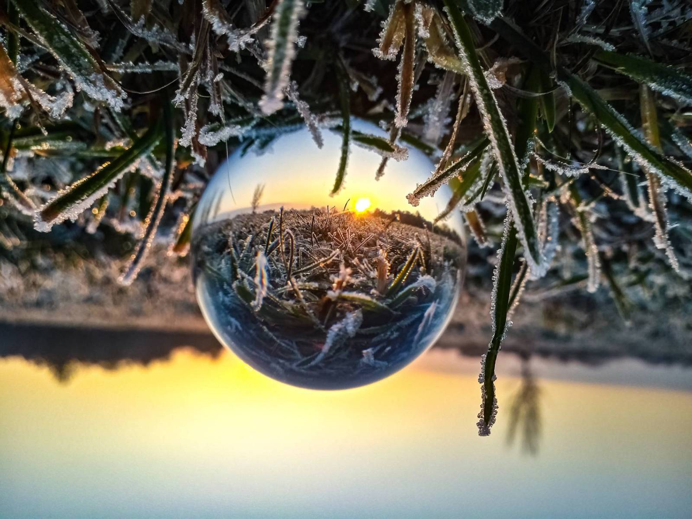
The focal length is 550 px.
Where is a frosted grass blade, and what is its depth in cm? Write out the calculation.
Location: (498, 325)
Edges: (483, 434), (508, 210)
Size in pixels = √((508 − 483)² + (434 − 210)²) = 225 px
Actual size ≈ 6.1 cm
Depth = focal length × actual size ÷ size in pixels = 550 × 6.1 ÷ 225 = 14.9 cm
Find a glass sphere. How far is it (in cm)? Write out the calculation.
Location: (325, 261)
Edges: (193, 225), (457, 294)
Size in pixels = √((457 − 193)² + (294 − 225)²) = 273 px
Actual size ≈ 8.1 cm
Depth = focal length × actual size ÷ size in pixels = 550 × 8.1 ÷ 273 = 16.3 cm
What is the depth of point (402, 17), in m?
0.154
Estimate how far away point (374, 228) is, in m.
0.155
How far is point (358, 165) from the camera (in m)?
0.170
